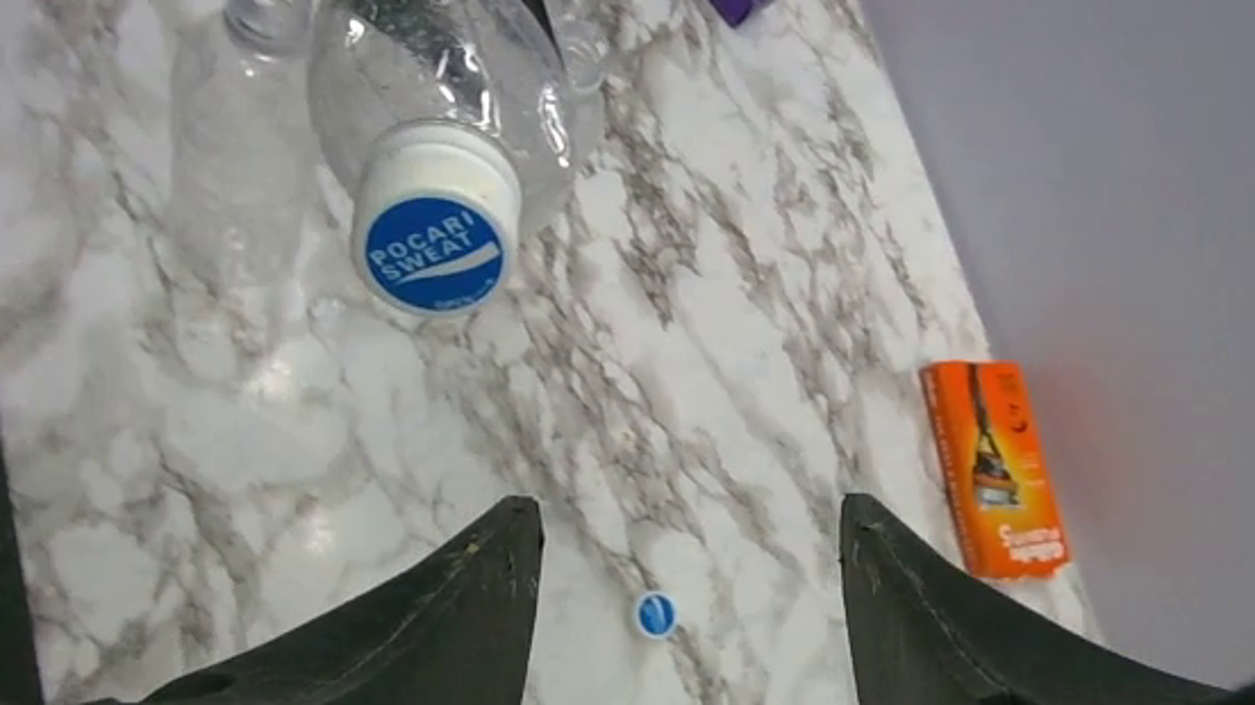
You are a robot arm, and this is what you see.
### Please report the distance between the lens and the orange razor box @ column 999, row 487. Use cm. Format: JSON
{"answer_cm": 72.5}

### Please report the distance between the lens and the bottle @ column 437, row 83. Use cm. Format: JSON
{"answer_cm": 17.6}

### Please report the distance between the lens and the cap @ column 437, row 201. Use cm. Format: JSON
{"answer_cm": 15.4}

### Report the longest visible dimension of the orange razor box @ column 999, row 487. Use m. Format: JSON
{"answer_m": 0.180}

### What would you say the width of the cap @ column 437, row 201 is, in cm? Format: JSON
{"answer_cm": 2.7}

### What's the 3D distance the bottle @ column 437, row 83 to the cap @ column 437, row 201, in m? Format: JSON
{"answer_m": 0.037}

